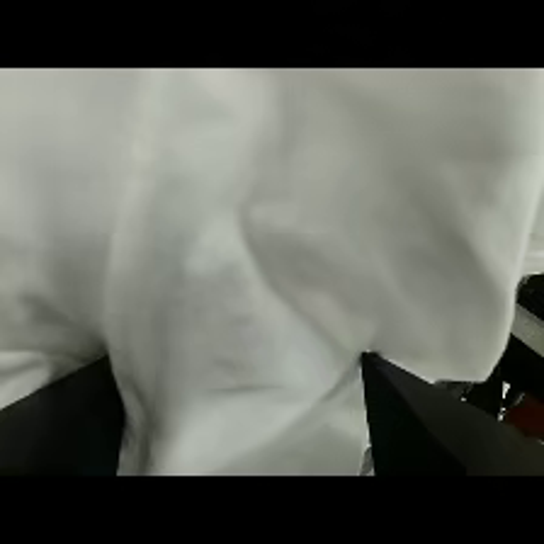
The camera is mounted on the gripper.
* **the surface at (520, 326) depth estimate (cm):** 46
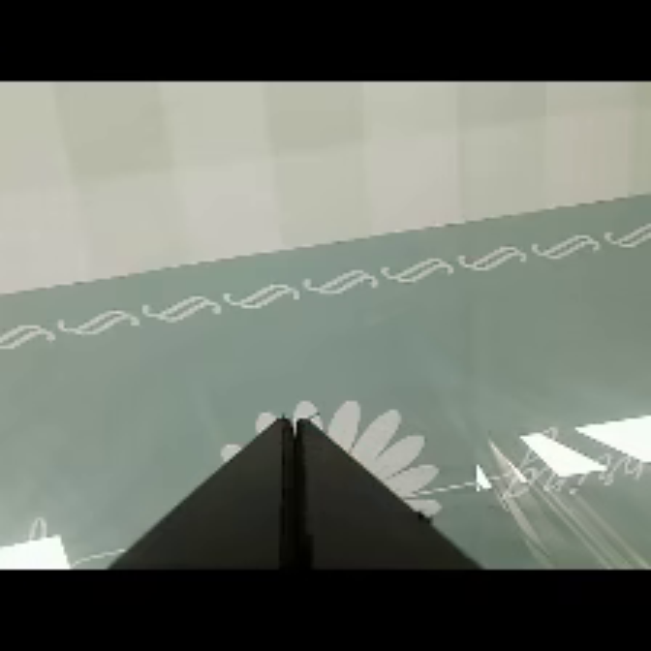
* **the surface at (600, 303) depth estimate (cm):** 33
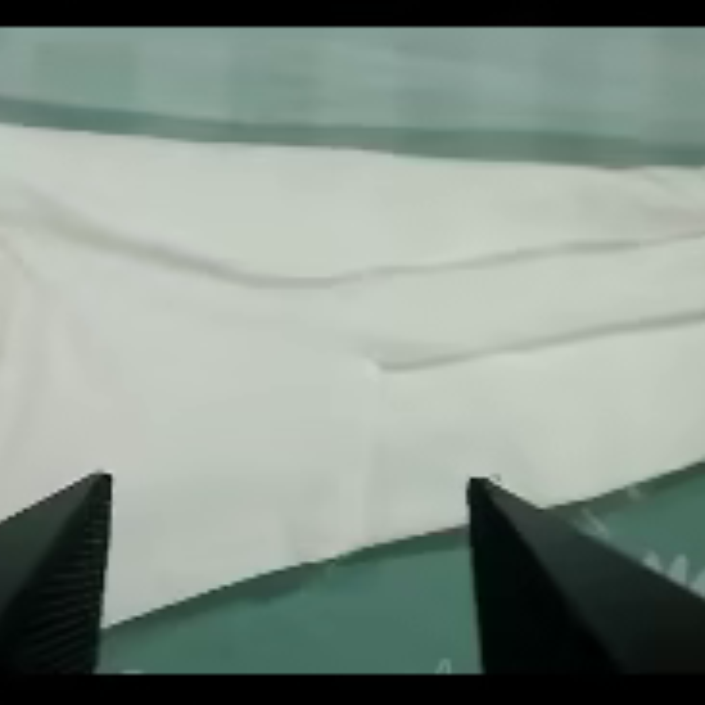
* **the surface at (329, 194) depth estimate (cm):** 40
